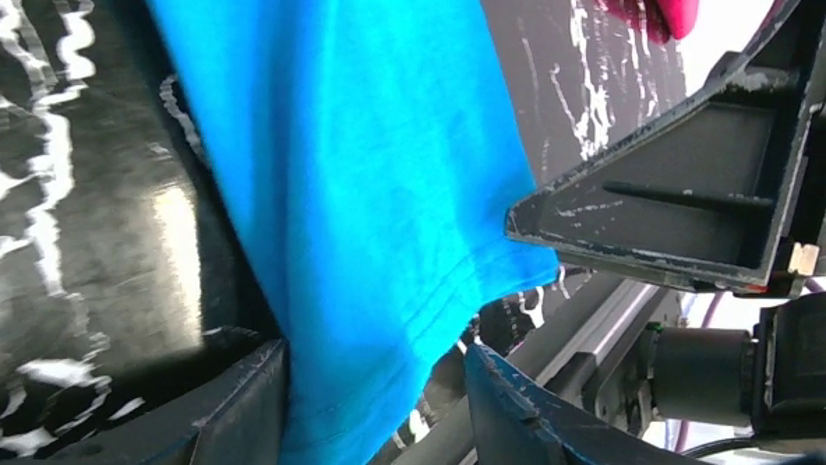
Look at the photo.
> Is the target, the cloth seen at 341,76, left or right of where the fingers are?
left
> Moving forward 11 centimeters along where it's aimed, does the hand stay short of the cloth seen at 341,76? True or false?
false
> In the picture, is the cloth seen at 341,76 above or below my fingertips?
above
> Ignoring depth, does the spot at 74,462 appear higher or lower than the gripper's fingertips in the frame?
lower
